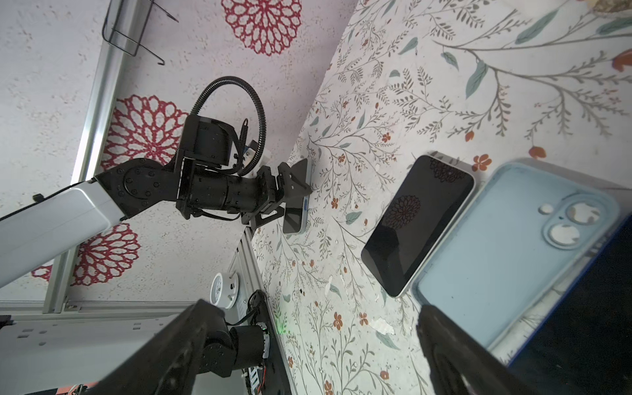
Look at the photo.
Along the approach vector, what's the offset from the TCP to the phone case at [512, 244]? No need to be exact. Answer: around 3 in
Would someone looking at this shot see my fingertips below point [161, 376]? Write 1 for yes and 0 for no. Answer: 0
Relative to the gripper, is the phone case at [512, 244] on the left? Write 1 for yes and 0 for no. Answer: 0
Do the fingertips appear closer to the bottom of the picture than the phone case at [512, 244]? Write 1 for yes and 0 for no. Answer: 1
